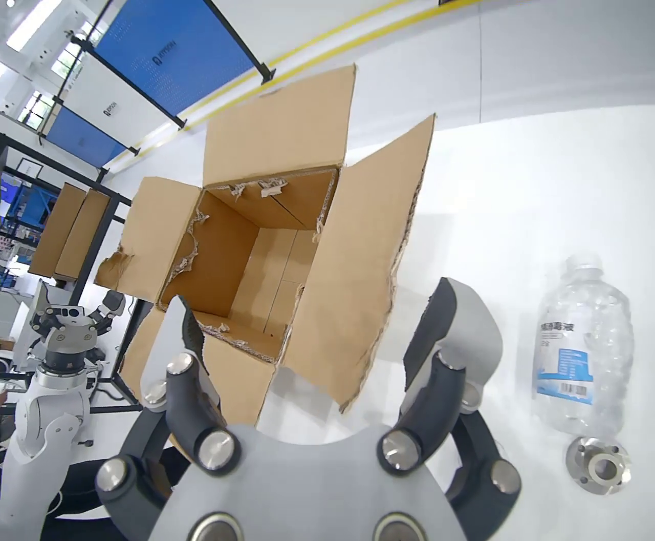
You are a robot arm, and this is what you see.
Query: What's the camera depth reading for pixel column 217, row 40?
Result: 178.4 centimetres
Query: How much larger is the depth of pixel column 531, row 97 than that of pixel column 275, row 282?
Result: 42.0 centimetres
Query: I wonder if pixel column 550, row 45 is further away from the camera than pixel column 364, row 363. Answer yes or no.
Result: Yes
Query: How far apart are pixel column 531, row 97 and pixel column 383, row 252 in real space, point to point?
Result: 130.4 centimetres
